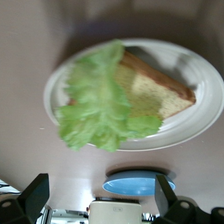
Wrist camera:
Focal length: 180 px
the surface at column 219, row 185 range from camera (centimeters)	54.2
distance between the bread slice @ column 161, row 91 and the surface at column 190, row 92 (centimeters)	3.6
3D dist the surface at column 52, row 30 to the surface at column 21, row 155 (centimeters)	34.2
